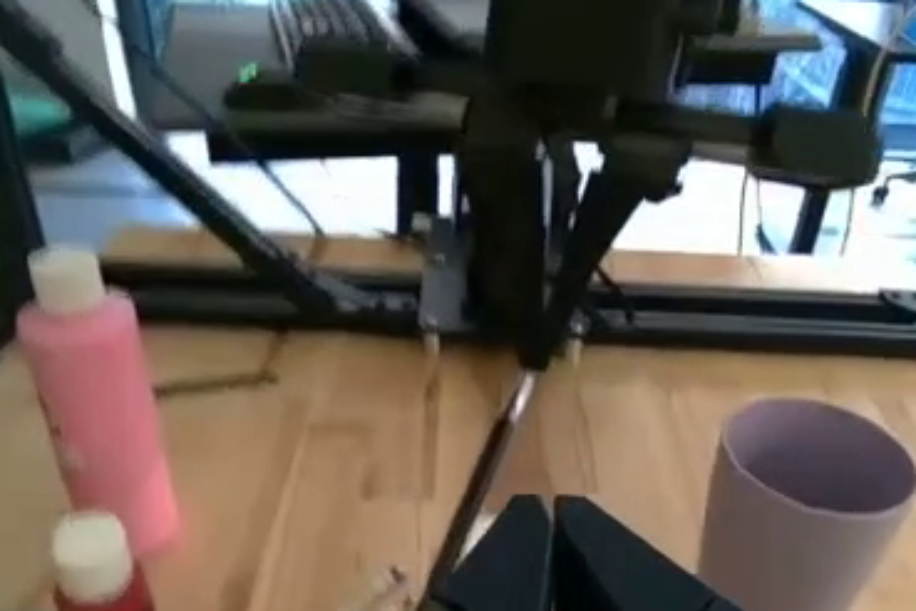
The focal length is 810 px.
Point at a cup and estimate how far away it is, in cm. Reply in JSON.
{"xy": [817, 473], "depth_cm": 35.5}
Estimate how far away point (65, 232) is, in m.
2.65
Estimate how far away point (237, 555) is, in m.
0.43
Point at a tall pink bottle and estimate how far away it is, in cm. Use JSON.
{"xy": [78, 326], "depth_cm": 34.9}
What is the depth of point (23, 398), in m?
0.53
